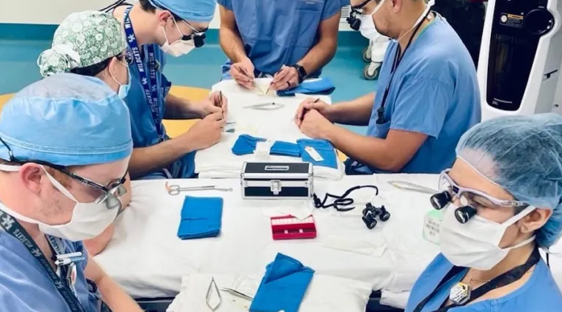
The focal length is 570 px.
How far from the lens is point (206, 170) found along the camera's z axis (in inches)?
81.5

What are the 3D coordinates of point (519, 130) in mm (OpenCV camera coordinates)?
(494, -53, 1175)

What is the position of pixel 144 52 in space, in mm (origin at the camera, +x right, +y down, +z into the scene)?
(-523, -397, 2207)

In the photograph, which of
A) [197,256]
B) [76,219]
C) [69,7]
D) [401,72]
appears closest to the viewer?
[76,219]

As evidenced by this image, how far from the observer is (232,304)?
1.47 m

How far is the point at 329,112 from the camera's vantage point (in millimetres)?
2488

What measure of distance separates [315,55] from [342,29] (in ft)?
8.96

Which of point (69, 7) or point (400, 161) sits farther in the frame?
point (69, 7)

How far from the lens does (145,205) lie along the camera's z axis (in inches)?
72.8

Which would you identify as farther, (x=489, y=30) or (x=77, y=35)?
(x=489, y=30)

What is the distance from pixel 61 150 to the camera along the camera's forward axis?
3.73 feet

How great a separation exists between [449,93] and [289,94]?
0.90m

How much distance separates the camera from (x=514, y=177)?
3.81ft

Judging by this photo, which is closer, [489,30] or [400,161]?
[400,161]

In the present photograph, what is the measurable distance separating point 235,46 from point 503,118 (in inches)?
76.2

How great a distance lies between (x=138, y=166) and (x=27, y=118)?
1.00 m

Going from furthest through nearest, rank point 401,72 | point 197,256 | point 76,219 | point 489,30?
point 489,30
point 401,72
point 197,256
point 76,219

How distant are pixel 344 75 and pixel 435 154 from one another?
297 cm

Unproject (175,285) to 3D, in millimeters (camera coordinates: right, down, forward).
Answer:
(-289, 357, 1567)

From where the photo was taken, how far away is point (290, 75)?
106 inches

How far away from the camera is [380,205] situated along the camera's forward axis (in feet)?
6.11

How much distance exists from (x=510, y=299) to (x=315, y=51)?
2.01 m

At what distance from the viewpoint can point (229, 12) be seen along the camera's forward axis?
3025mm
